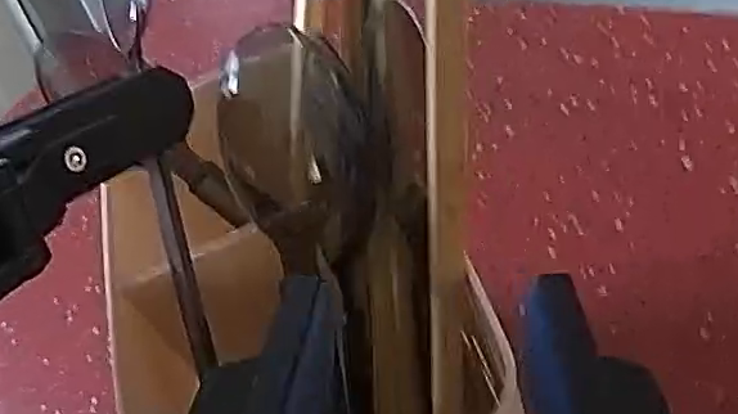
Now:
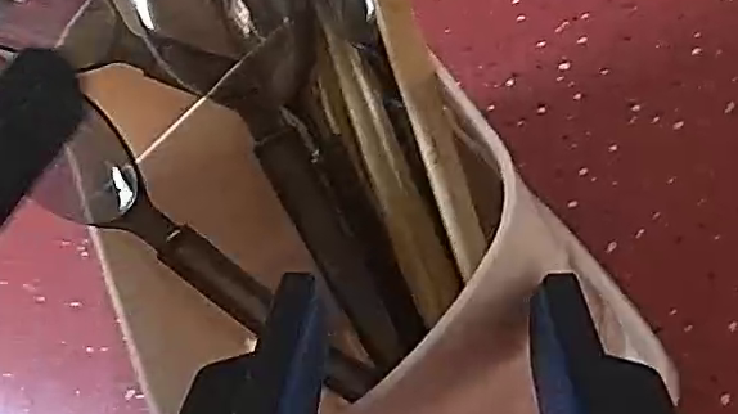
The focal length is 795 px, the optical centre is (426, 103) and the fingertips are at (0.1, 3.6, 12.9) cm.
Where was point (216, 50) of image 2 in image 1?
[272, 194]
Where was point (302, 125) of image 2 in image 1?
[338, 284]
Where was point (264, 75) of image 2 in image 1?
[314, 224]
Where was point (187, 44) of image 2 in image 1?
[248, 177]
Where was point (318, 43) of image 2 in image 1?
[370, 222]
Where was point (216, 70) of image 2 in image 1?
[267, 209]
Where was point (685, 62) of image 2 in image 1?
[691, 341]
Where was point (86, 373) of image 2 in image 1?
out of view
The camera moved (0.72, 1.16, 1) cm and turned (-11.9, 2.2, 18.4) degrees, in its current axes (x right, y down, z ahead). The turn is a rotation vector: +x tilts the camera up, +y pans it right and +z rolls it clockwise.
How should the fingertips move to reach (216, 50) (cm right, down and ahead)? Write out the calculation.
Same point in image 1: (272, 194)
Lens distortion: too large to triangulate
Depth ≈ 15.5 cm
Right of the camera = (x - centre x) * depth / focal length = (216 - 426) * 15.5 / 795 = -4.1 cm
Down from the camera = (y - centre y) * depth / focal length = (50 - 103) * 15.5 / 795 = -1.0 cm
From the fingertips = (right, down, depth) - fingertips = (-4.1, -1.0, 15.5) - (0.1, 3.6, 12.9) = (-4.2, -4.6, 2.6) cm
Would closing now pinch that exact spot? no
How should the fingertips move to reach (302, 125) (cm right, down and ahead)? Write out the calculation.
Same point in image 1: (338, 284)
Lens distortion: too large to triangulate
Depth ≈ 15.5 cm
Right of the camera = (x - centre x) * depth / focal length = (302 - 426) * 15.5 / 795 = -2.4 cm
Down from the camera = (y - centre y) * depth / focal length = (125 - 103) * 15.5 / 795 = 0.4 cm
From the fingertips = (right, down, depth) - fingertips = (-2.4, 0.4, 15.5) - (0.1, 3.6, 12.9) = (-2.5, -3.2, 2.6) cm
Would closing now pinch that exact spot? no
